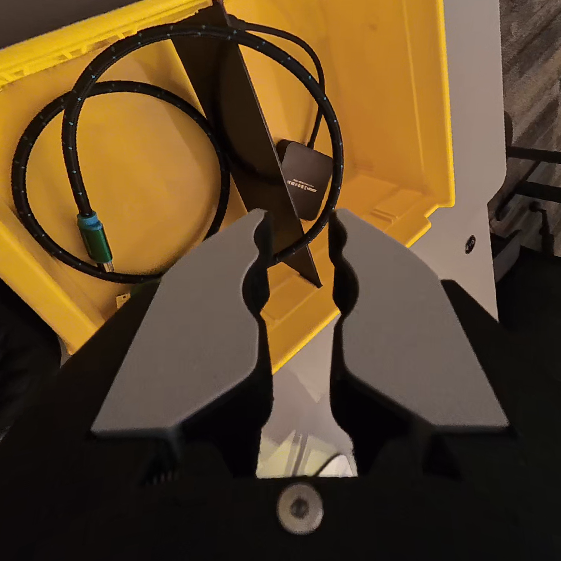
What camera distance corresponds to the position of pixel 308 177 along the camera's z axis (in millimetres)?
330

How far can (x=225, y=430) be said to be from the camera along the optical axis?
7.4 cm

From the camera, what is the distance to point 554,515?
54 millimetres

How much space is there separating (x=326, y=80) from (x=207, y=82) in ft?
0.425

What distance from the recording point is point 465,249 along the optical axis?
25.56 inches

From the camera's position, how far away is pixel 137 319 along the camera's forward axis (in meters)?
0.089

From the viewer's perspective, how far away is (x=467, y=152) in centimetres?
49.8

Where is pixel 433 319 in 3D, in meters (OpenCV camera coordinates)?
(0.033, 0.008, 0.084)

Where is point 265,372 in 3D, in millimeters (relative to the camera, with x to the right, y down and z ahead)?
(-3, 17, 77)

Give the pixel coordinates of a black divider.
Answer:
[243, 115]

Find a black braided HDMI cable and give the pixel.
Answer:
[52,124]

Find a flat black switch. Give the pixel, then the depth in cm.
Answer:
(306, 175), 32.8 cm

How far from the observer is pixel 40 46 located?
5.07 inches

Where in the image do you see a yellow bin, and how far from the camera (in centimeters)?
(394, 54), 26.8 centimeters

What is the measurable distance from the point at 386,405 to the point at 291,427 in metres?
0.443

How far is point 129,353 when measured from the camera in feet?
0.265

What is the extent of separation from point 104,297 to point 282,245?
0.428 ft
